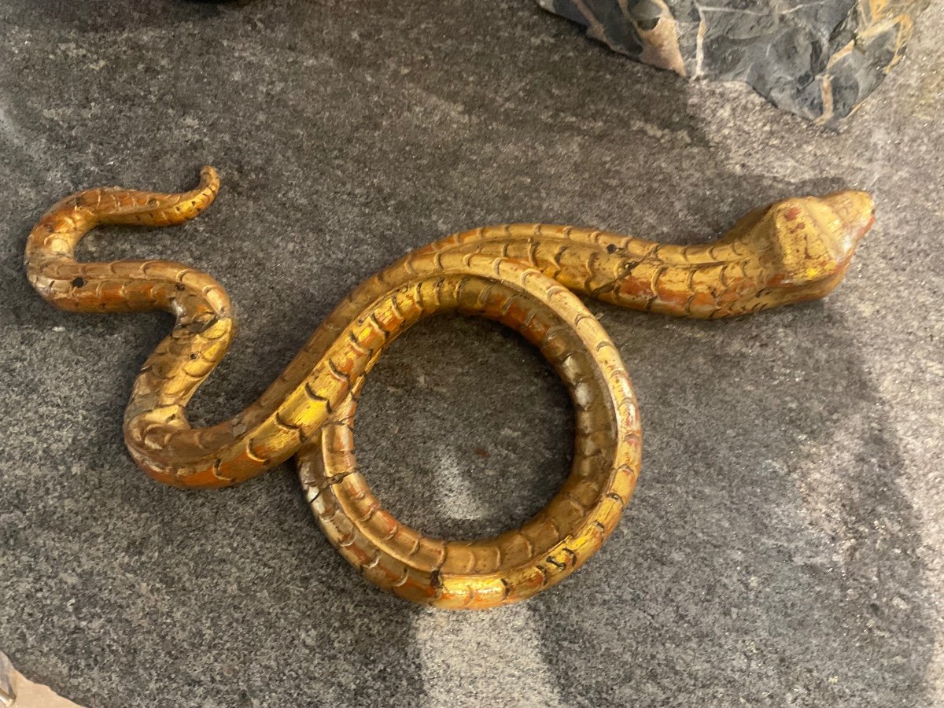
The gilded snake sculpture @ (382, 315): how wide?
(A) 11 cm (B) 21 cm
(B)
